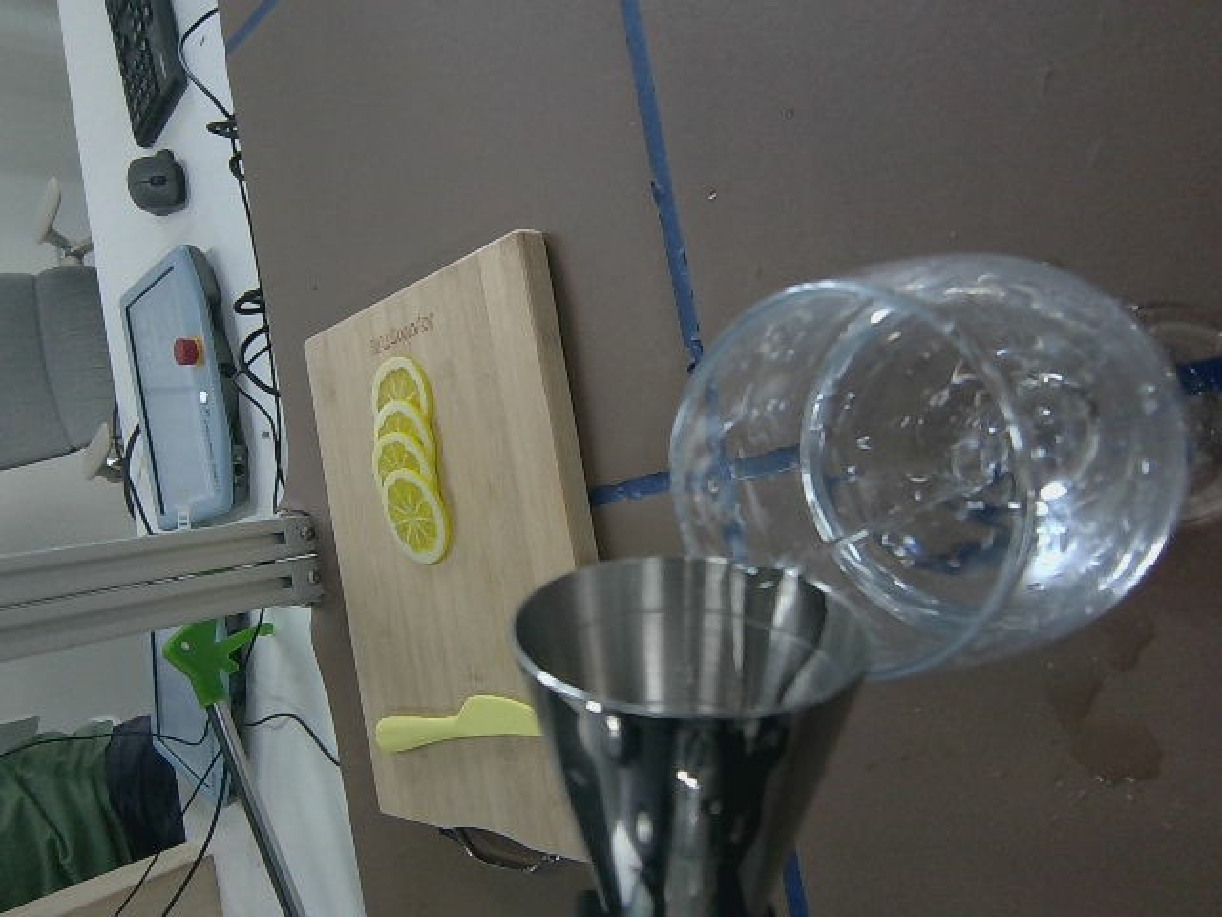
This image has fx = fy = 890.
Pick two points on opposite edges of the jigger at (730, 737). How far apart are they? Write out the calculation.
True size ~ 4.5 cm
Opposite edges: (547, 737), (835, 737)
Size in the image = 835 - 547 = 288 px
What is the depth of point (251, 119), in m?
0.681
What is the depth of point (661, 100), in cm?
40.4
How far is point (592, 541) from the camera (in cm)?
45.5
